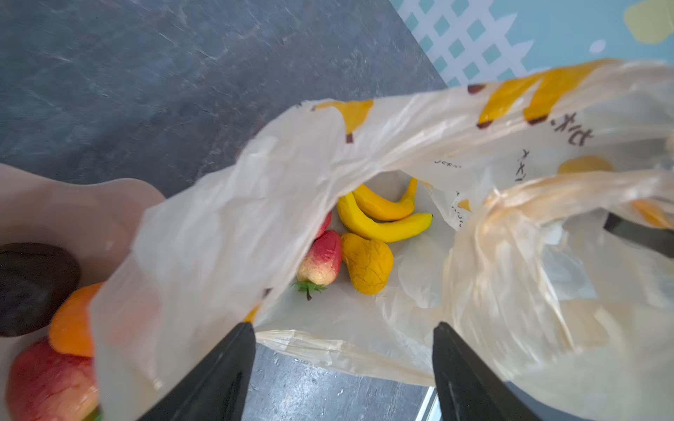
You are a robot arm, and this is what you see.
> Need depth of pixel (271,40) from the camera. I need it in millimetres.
371 mm
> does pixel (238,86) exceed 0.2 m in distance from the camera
Yes
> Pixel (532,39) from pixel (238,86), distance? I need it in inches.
22.3 in
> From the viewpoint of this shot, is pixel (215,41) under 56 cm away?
Yes
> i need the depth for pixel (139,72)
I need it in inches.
10.8 in
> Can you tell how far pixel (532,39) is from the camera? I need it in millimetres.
472 mm
